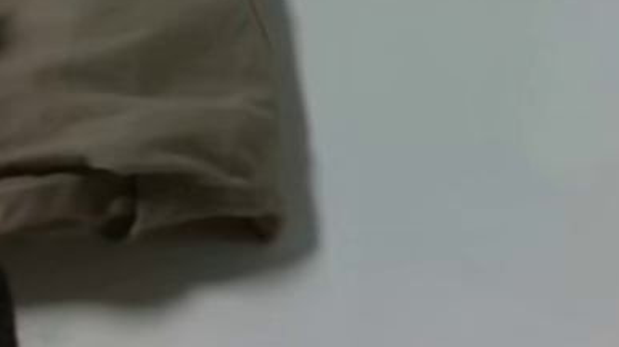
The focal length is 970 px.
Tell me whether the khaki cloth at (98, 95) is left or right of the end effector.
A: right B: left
B
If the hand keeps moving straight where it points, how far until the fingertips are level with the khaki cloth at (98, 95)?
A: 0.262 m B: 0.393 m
A
